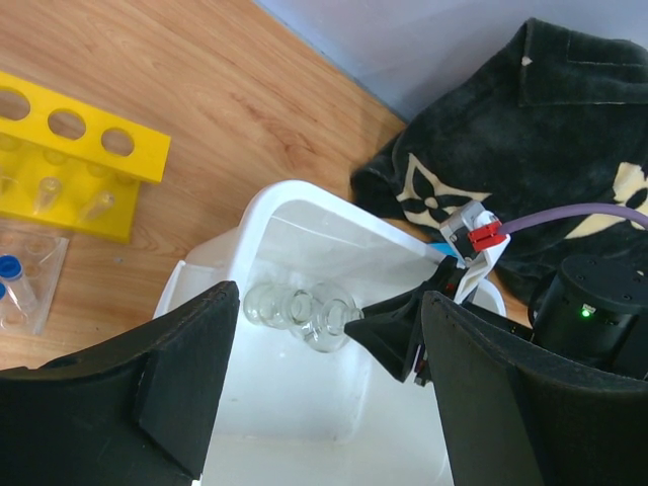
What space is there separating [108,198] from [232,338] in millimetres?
189

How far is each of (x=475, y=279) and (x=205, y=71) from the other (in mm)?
355

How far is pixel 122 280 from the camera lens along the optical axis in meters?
0.358

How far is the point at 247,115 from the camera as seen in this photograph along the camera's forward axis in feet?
1.507

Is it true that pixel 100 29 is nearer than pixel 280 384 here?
Yes

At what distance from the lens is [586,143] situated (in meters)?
0.436

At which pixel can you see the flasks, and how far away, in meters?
(305, 317), 0.385 meters

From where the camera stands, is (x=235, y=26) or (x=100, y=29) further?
(x=235, y=26)

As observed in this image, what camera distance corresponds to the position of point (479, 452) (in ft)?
0.300

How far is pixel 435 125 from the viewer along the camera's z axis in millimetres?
518

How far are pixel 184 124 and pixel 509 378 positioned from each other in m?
0.412

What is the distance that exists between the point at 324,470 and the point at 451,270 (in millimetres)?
276

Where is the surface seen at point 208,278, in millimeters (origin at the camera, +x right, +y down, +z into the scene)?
(-81, 21, 261)

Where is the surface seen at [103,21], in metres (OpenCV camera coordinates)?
(-0.214, -0.213, 0.369)

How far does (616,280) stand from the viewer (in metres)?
0.254

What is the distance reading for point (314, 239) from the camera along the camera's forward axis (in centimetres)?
35.4

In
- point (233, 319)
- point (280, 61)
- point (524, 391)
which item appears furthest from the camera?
point (280, 61)

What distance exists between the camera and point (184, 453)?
101 millimetres
